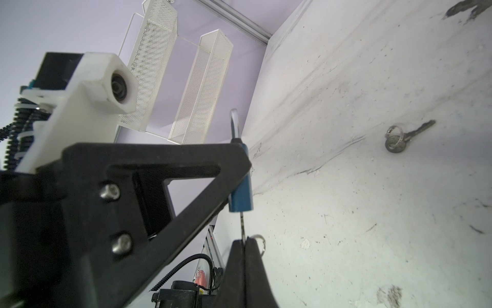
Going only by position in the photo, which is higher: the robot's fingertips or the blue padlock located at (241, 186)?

The blue padlock located at (241, 186) is higher in the photo.

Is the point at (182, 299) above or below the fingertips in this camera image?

In the camera image, the point at (182, 299) is below the fingertips.

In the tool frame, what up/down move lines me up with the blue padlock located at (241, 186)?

Shift 3 centimeters up.

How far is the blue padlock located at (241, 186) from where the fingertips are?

3 centimeters from the fingertips.

